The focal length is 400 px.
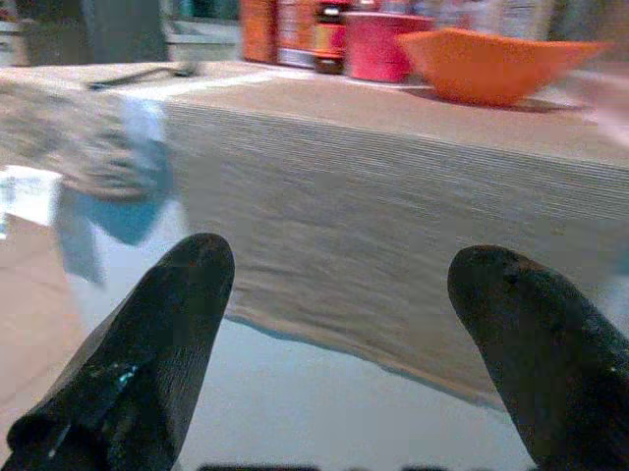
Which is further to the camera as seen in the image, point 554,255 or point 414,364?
point 414,364

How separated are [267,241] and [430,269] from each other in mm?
129

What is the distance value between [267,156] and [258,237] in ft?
0.237

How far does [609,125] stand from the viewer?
316 mm

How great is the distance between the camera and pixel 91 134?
330mm

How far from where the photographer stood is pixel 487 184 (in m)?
0.237

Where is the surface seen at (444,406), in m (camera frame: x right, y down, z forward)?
(0.111, 0.150, 0.339)

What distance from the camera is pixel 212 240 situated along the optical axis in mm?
95

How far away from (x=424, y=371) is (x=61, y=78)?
0.410 meters

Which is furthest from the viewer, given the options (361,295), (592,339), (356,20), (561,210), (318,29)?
(318,29)

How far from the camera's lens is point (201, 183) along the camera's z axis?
0.320m

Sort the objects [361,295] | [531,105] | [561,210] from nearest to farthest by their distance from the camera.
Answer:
[561,210], [361,295], [531,105]

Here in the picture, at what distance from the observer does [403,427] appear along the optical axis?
370 mm

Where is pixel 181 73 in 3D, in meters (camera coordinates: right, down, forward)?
(-0.148, -0.175, 0.441)

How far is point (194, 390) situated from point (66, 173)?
356 mm

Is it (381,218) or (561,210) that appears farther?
(381,218)

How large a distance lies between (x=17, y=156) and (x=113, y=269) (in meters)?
0.141

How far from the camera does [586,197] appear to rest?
0.723 ft

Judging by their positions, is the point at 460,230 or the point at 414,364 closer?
the point at 460,230

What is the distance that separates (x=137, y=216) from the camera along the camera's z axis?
0.378 meters

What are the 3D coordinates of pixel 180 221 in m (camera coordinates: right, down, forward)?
(-0.121, -0.009, 0.358)

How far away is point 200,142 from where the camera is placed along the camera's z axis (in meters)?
0.301

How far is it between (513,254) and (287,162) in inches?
8.34
